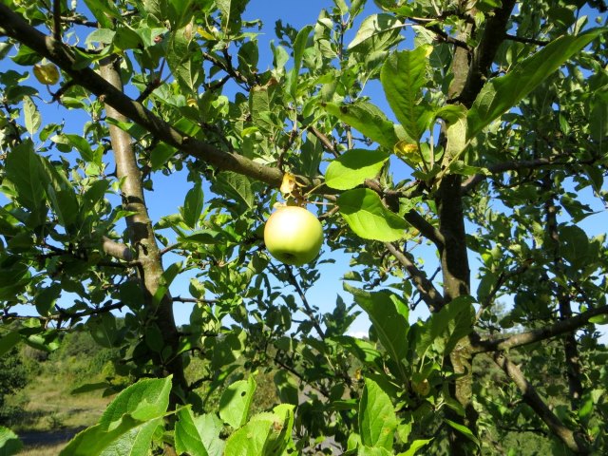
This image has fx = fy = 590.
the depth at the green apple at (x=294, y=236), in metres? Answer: Somewhere near 0.705 m.
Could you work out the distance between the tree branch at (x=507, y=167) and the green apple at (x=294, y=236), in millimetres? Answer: 430 mm or so.
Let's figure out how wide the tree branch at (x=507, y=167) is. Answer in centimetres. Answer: 1.5 cm or so.
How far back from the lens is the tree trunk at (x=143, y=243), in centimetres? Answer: Estimated at 97.5 cm.
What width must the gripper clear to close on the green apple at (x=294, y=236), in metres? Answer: The green apple at (x=294, y=236): about 0.070 m.
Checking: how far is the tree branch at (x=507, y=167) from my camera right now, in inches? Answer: It's about 37.2 in away.
